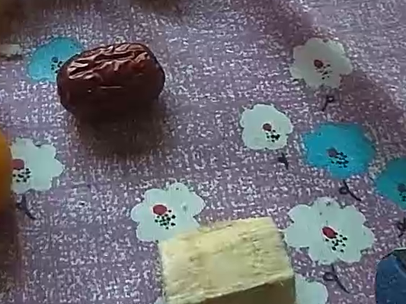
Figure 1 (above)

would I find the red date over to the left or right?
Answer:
left
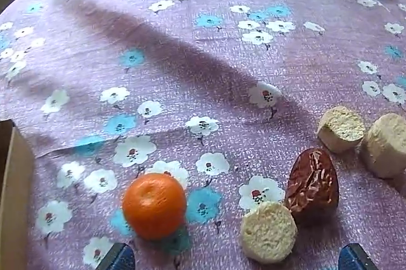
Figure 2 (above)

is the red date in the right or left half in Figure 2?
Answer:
right
